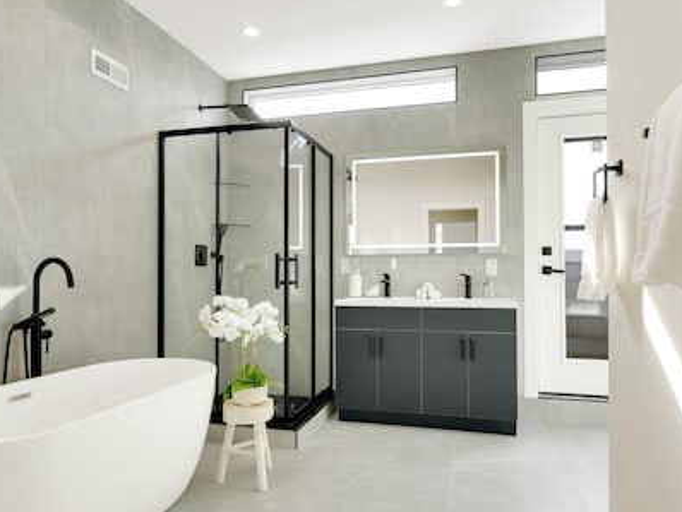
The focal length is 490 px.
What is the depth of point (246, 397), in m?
2.654
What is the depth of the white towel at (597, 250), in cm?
190.7
